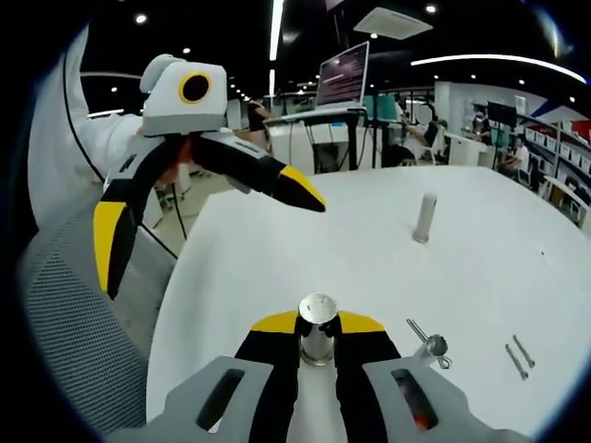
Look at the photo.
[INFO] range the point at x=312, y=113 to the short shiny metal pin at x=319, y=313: 20 inches
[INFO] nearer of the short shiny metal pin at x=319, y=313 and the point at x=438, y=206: the short shiny metal pin at x=319, y=313
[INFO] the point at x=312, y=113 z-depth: 18 inches
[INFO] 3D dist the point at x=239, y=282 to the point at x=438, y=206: 14 inches
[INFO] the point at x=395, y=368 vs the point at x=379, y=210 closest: the point at x=395, y=368
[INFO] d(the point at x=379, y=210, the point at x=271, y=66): 209 inches
